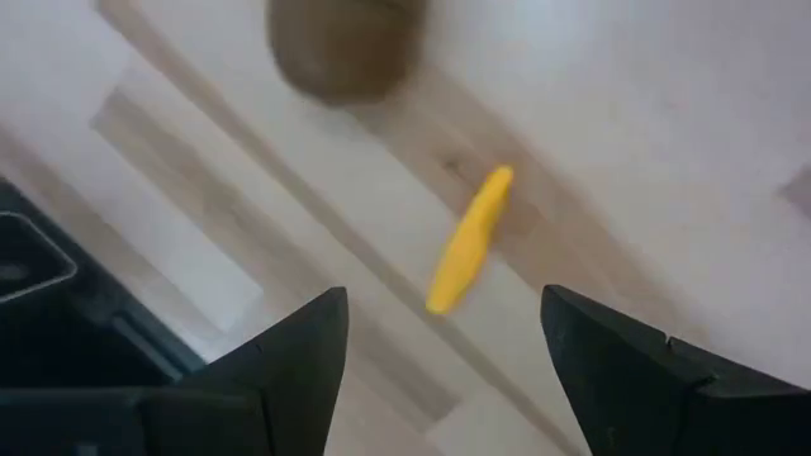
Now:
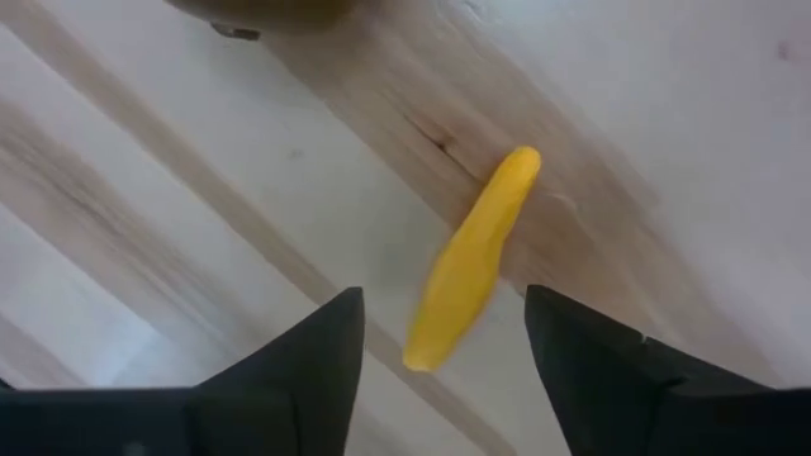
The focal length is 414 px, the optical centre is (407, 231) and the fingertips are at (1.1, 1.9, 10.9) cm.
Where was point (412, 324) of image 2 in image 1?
[432, 281]
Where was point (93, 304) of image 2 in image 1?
[225, 271]
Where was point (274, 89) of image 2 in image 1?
[348, 134]
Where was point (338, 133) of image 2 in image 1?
[387, 159]
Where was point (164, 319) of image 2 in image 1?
[269, 281]
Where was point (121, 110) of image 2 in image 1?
[255, 150]
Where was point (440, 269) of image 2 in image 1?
[448, 241]
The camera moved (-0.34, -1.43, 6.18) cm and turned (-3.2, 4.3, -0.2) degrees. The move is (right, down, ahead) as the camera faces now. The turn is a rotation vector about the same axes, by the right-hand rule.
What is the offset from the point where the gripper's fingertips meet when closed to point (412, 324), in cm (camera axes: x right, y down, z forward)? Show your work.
Match in image 1: (432, 281)
Lens distortion: small
Corrected for the turn = (432, 281) rotated by (3.2, -4.3, 0.2) degrees = (401, 258)
Disparity in y = 258 − 324 = -66 px
Pixels from centre = 258 − 231 = 27 px
Depth = (focal length × move down − pixels from centre × move ahead) / disparity = (414 × (-1.43) − 27 × 6.18) / (-66) = (-592.02 − 166.86) / (-66) = -758.88 / (-66) = 11.5 cm
Right of the camera = (x − centre x) × depth / focal length = (412 − 407) × 11.5 / 414 = 0.1 cm
Down from the camera = (y − centre y) × depth / focal length = (324 − 231) × 11.5 / 414 = 2.6 cm
Offset = (right, down, depth) − fingertips = (0.1, 2.6, 11.5) − (1.1, 1.9, 10.9) = (-1.0, 0.7, 0.6) cm
Is that point where the fingertips would close? yes
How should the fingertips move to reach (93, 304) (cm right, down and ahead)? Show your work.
Match in image 1: (225, 271)
Lens distortion: small
Corrected for the turn = (225, 271) rotated by (3.2, -4.3, 0.2) degrees = (187, 248)
Disparity in x = 187 − 93 = 94 px
Pixels from centre = 187 − 407 = -220 px
Depth = (focal length × move right − pixels from centre × move ahead) / disparity = (414 × (-0.34) − (-220) × 6.18) / 94 = (-140.76 − (-1359.6)) / 94 = 1218.84 / 94 = 13.0 cm
Right of the camera = (x − centre x) × depth / focal length = (93 − 407) × 13.0 / 414 = -9.9 cm
Down from the camera = (y − centre y) × depth / focal length = (304 − 231) × 13.0 / 414 = 2.3 cm
Offset = (right, down, depth) − fingertips = (-9.9, 2.3, 13.0) − (1.1, 1.9, 10.9) = (-11.0, 0.4, 2.1) cm
Is that point where the fingertips would close? no
